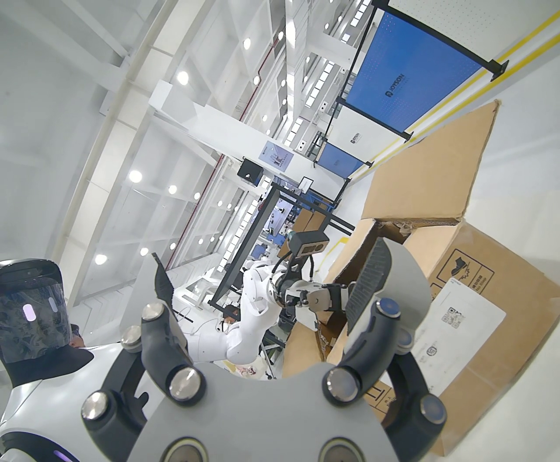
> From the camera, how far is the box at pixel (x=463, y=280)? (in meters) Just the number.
0.19
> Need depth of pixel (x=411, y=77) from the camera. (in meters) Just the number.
1.84
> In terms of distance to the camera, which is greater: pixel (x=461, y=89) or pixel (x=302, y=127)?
pixel (x=302, y=127)
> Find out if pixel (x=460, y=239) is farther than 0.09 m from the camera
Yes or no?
yes
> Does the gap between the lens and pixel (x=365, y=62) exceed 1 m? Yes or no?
yes
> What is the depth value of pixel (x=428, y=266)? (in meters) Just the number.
0.20
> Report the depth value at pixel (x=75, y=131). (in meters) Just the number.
2.81
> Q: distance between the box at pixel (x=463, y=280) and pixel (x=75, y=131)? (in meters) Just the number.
4.18
